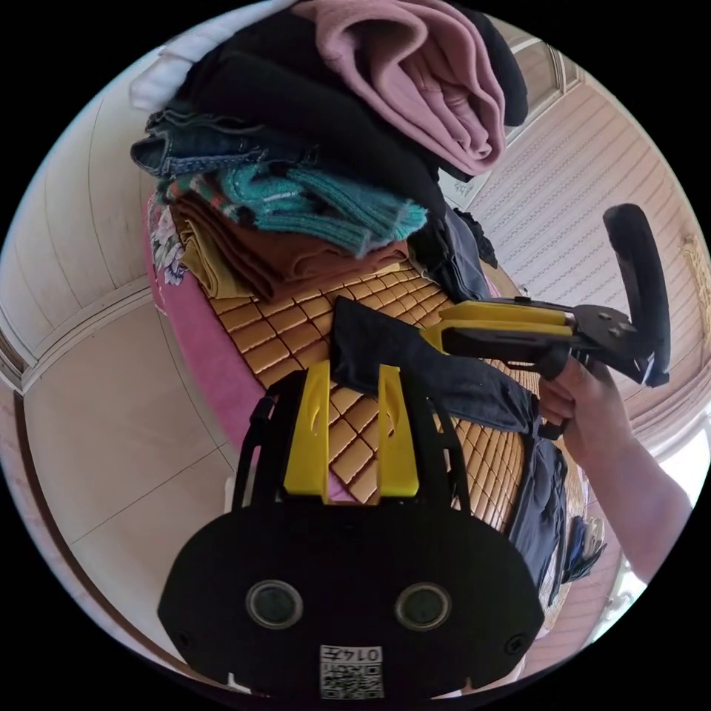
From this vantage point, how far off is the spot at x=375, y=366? around 27.1 cm
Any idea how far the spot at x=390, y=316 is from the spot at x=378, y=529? around 30.1 cm
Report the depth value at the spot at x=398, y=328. around 31.8 cm
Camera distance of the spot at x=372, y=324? around 29.8 cm
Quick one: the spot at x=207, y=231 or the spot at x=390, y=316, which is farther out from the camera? the spot at x=390, y=316
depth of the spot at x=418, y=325 around 35.4 cm
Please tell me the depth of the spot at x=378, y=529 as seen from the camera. around 4.5 cm
